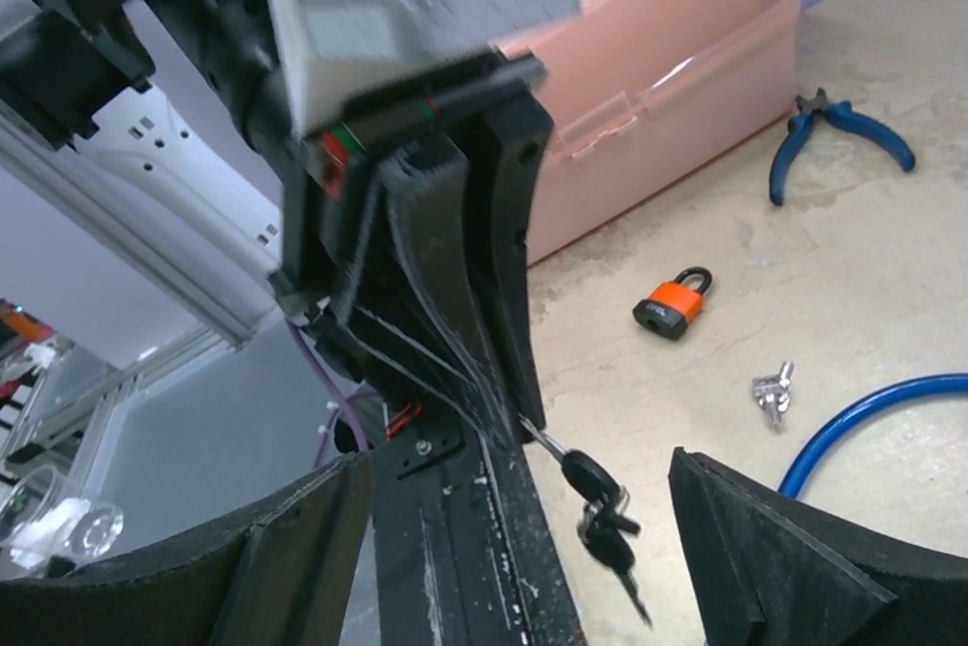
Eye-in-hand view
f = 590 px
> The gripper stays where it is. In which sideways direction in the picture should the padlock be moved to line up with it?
Left
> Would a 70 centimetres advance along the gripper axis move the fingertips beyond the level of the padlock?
Yes
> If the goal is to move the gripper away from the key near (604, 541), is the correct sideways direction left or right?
Left
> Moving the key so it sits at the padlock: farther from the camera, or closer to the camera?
Farther
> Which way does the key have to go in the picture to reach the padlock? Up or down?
Up
